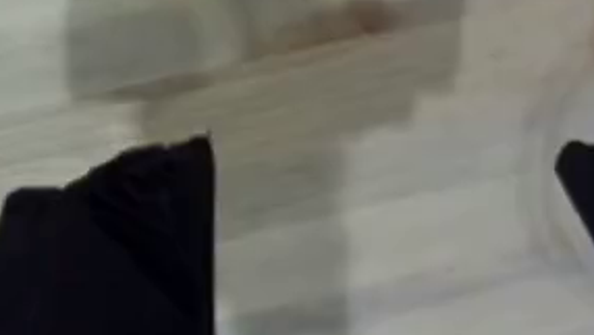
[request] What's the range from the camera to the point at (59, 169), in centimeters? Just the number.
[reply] 36.3
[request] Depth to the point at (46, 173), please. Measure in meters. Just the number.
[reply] 0.363
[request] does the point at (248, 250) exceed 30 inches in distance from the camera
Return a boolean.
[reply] False
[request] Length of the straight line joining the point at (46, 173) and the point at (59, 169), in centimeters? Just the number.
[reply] 0.6
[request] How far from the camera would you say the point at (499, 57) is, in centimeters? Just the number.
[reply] 39.0
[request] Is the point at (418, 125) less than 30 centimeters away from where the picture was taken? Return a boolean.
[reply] False
